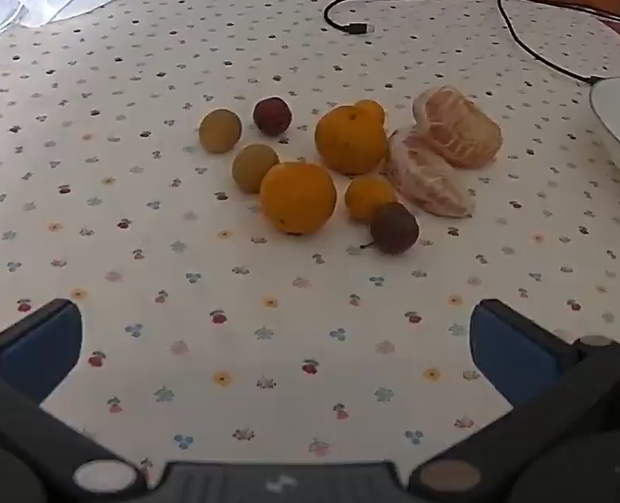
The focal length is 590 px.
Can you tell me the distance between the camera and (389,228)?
0.967 ft

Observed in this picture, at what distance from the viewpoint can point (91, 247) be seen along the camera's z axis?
279 mm

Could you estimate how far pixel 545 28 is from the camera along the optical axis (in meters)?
0.616

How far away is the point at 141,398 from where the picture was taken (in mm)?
223

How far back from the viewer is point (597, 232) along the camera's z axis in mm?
336

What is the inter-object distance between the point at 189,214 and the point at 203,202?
0.042 ft

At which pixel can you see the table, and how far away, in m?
(128, 270), 0.272 m

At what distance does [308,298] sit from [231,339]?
4.3 centimetres

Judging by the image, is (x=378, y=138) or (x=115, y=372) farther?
(x=378, y=138)

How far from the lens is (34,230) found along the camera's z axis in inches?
11.06

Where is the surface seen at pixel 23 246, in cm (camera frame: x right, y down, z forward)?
(-14.3, 0.1, 27.2)

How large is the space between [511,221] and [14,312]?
272mm

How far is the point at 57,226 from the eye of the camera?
0.286m

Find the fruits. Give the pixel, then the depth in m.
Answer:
(349, 140), 0.334 m

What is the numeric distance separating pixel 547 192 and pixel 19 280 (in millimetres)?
315

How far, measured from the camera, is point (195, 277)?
27.6cm

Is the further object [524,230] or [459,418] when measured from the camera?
[524,230]

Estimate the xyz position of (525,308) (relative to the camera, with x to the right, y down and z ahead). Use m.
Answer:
(0.108, 0.031, 0.283)

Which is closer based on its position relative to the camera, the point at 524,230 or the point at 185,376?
the point at 185,376
